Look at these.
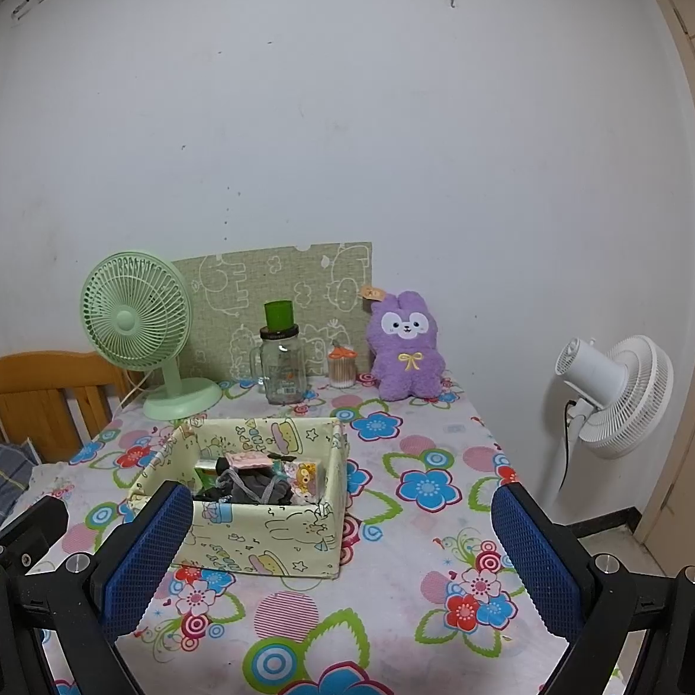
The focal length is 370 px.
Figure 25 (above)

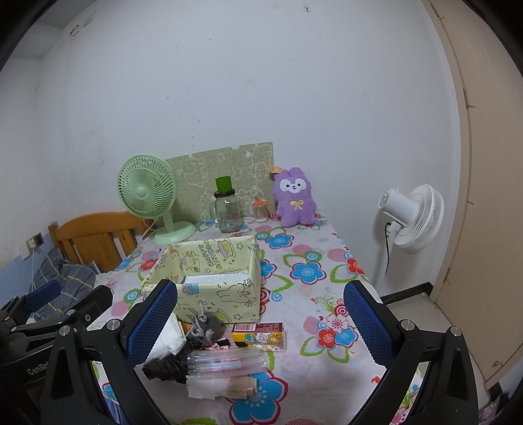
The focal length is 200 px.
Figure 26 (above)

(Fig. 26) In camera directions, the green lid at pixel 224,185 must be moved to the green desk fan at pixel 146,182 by 9.1in left, 0.0in up and 4.2in back.
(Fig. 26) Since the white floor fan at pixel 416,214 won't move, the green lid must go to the right in the image to meet it.
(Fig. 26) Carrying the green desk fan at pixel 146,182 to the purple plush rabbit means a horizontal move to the right in the frame.
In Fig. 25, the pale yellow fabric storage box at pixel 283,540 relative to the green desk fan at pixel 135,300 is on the right.
